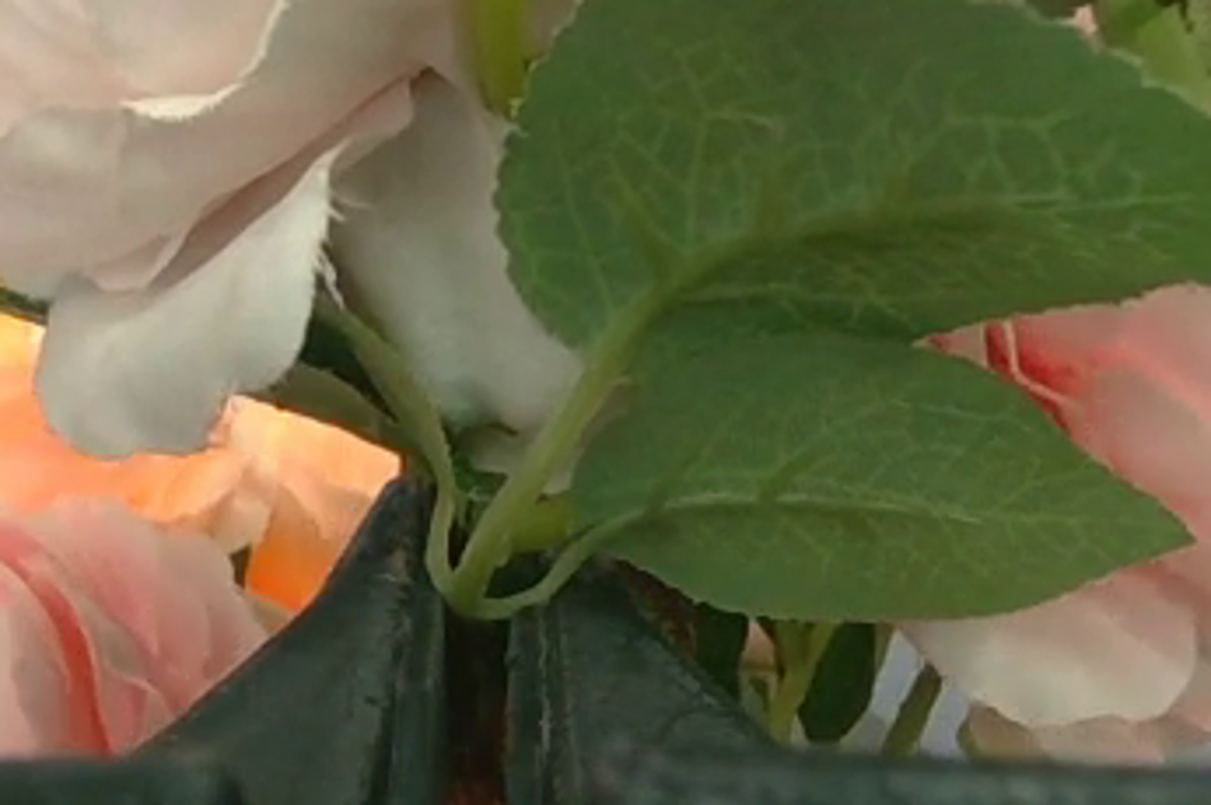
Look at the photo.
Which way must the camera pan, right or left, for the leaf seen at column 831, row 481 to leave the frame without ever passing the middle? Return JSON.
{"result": "left"}
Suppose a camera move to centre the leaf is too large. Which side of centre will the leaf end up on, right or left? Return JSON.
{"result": "left"}
